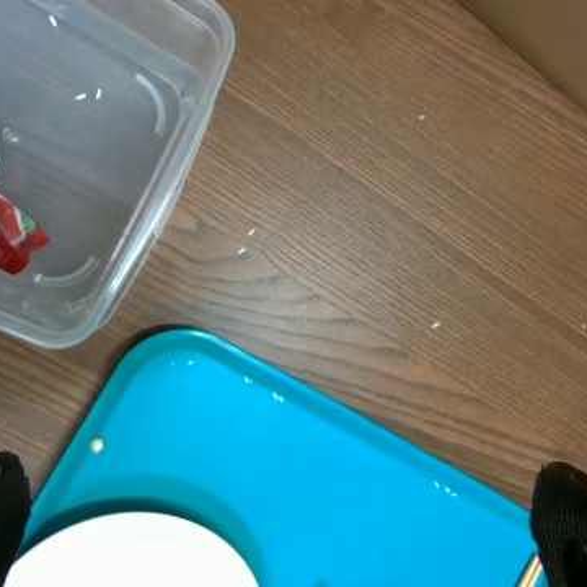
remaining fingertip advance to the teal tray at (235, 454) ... 0.213 metres
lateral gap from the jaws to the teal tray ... left by 0.033 metres
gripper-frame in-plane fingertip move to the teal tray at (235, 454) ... left by 0.033 metres; down by 0.191 metres
